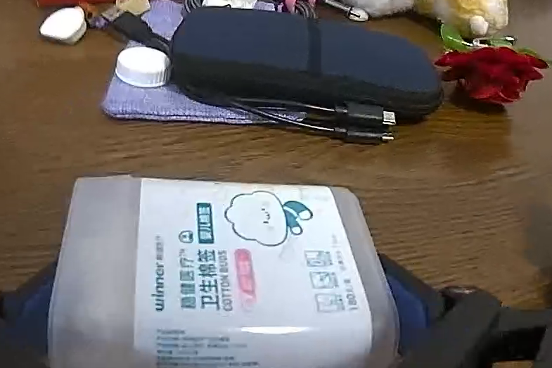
- To shift a zoomed-in viewing window from the white plug over to the dark blue pouch, would the window move right or left?
= right
- Tap the dark blue pouch on its left side, camera view. Does the dark blue pouch end up closer or farther, relative to the white plug?
= farther
